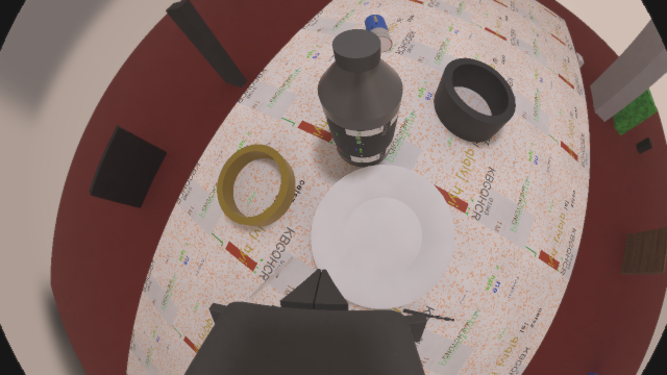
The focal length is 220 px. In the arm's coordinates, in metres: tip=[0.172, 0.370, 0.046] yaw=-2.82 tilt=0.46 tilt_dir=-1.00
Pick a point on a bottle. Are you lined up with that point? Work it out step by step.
Bottle: at (361, 98)
Spot straight below the gripper: (337, 262)
Gap right in the picture ≈ 0.027 m
Gap up in the picture ≈ 0.113 m
Picture right, in the arm's axes = (cos(yaw), sin(yaw)) = (cos(-2.82), sin(-2.82)) = (-0.949, -0.316)
Picture up, in the arm's axes = (-sin(yaw), cos(yaw)) = (0.316, -0.949)
Move = gap right * picture right + gap up * picture up = 0.027 * (-0.949, -0.316) + 0.113 * (0.316, -0.949) = (0.010, -0.116) m
Goal = tip + move = (0.172, 0.370) + (0.010, -0.116) = (0.182, 0.254) m
Length of the move = sqrt(0.010^2 + (-0.116)^2) = 0.116 m
Lined up (within 0.02 m)? 0.116 >= 0.02, so no
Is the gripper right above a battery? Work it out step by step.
Battery: at (379, 29)
Spot straight below the gripper: (337, 262)
Gap right in the picture ≈ 0.060 m
Gap up in the picture ≈ 0.300 m
Picture right, in the arm's axes = (cos(yaw), sin(yaw)) = (cos(-2.82), sin(-2.82)) = (-0.949, -0.316)
Picture up, in the arm's axes = (-sin(yaw), cos(yaw)) = (0.316, -0.949)
Move = gap right * picture right + gap up * picture up = 0.060 * (-0.949, -0.316) + 0.300 * (0.316, -0.949) = (0.038, -0.304) m
Goal = tip + move = (0.172, 0.370) + (0.038, -0.304) = (0.210, 0.066) m
Length of the move = sqrt(0.038^2 + (-0.304)^2) = 0.306 m
Lined up (within 0.02 m)? 0.306 >= 0.02, so no
